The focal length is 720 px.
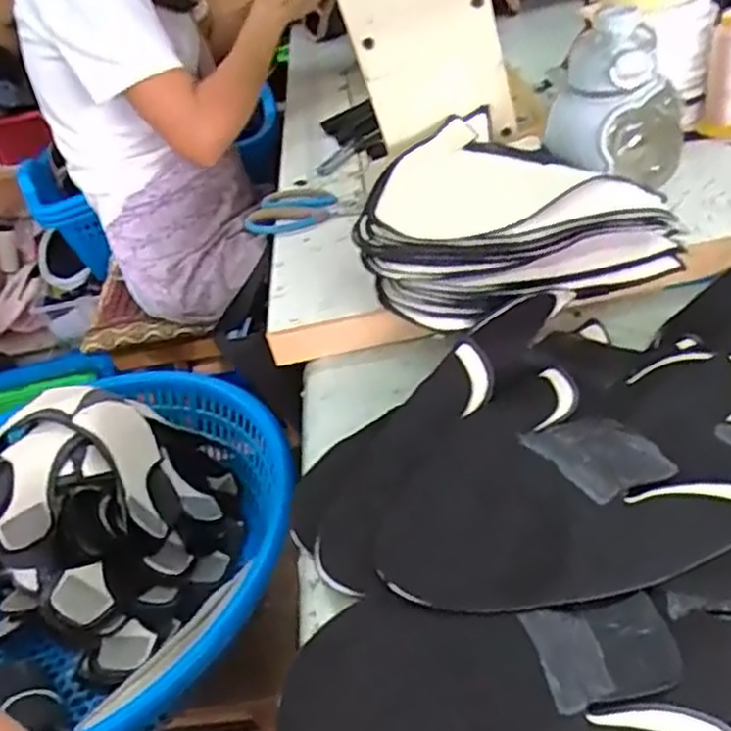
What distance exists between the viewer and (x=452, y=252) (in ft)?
1.809

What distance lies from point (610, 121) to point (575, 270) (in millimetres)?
158

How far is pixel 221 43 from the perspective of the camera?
4.574 feet

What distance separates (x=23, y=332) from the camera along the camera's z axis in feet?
7.491

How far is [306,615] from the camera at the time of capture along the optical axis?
45.0 cm

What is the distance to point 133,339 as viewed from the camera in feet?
3.862

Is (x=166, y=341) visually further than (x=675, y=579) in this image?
Yes

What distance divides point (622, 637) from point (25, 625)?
0.703m

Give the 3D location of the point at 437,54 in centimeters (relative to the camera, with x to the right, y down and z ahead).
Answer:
(7.1, -30.8, 71.6)

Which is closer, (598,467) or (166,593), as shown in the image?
(598,467)

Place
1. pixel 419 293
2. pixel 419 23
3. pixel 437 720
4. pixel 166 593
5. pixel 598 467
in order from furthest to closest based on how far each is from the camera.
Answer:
pixel 166 593 > pixel 419 23 > pixel 419 293 > pixel 598 467 > pixel 437 720

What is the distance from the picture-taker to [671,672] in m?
0.327

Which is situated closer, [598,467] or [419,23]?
[598,467]

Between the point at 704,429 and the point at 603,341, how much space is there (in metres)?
0.141

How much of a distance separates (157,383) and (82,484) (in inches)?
8.60

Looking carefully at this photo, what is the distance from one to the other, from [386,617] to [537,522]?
102 millimetres

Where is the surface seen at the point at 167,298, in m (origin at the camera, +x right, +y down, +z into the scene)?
(-0.306, -0.104, 1.117)

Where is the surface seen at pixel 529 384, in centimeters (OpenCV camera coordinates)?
(12.3, 1.4, 54.3)

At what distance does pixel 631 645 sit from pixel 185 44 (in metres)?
1.188

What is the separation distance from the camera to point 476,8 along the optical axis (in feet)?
2.224

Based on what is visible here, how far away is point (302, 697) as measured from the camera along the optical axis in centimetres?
36.7

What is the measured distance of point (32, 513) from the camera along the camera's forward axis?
75.1 centimetres

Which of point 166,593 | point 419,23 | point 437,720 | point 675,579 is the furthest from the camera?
point 166,593
